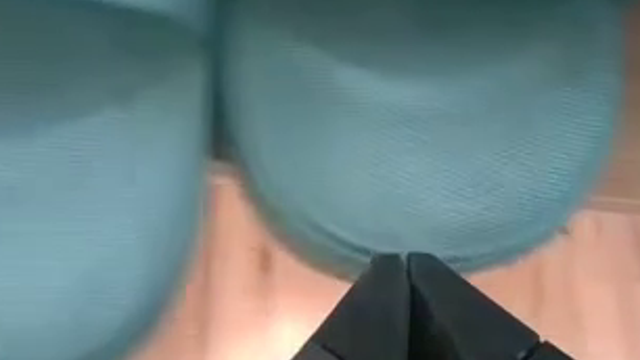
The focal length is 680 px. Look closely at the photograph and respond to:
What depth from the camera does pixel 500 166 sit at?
138 mm

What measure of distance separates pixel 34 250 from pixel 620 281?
30.5cm

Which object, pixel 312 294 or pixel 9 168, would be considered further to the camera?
pixel 312 294

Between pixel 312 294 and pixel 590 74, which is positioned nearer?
pixel 590 74

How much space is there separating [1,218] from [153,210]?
2.4 cm

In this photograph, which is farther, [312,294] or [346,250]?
[312,294]

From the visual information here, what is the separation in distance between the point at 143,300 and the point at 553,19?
0.101m

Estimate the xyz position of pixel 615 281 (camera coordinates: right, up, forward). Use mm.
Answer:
(150, -51, 340)

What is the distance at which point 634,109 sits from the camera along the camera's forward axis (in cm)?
18.5

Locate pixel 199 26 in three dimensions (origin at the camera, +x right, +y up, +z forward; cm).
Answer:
(-2.2, 2.8, 12.2)

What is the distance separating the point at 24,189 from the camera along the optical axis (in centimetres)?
11.4

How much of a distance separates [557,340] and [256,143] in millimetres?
244

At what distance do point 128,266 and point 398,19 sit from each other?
71mm

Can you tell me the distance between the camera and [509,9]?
0.141m

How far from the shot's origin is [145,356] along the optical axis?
27.0 cm

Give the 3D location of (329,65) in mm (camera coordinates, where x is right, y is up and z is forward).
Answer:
(2, 22, 133)

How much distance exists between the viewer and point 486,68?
139 millimetres

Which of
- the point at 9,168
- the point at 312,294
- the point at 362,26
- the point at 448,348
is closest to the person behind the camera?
the point at 448,348

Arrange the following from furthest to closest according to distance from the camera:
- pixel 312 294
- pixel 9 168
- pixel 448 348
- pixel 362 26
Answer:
pixel 312 294 > pixel 362 26 > pixel 9 168 > pixel 448 348

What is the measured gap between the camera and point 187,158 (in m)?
0.125

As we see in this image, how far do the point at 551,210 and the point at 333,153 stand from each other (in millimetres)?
49

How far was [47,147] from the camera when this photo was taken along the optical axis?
0.379 ft

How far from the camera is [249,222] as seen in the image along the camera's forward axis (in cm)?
29.6
